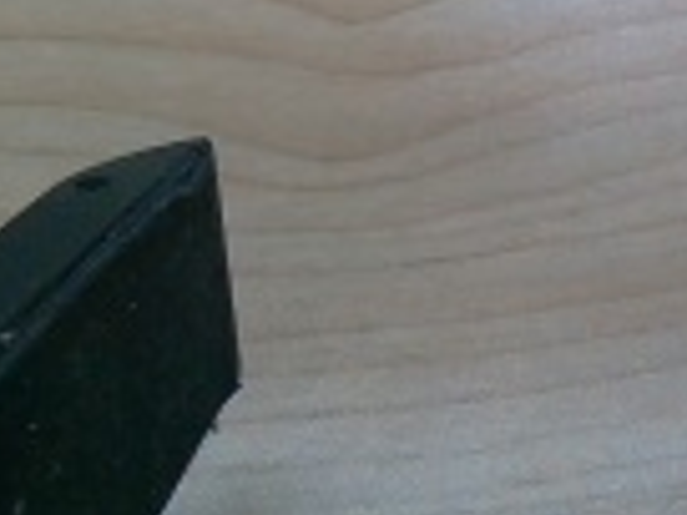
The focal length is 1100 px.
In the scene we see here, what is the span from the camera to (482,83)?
147 millimetres

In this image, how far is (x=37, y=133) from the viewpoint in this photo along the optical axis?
14.6cm

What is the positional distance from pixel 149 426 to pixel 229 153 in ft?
0.21

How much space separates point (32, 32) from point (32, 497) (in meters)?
0.10

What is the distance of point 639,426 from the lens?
0.12 m

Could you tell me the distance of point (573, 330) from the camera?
0.411 ft

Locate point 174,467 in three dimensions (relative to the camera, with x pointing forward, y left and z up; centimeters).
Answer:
(8.9, 1.2, -1.6)

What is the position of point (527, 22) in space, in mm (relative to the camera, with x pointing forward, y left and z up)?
(154, -26, 34)

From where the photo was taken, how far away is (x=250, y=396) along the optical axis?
12.4 cm

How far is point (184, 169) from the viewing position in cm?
9.0

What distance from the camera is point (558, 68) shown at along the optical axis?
14.8 cm

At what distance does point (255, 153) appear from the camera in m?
0.14

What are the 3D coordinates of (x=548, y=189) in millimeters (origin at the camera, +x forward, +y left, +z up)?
(137, -26, 9)

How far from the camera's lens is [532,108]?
145mm

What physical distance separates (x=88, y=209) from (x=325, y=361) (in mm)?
48

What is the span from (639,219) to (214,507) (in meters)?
0.06
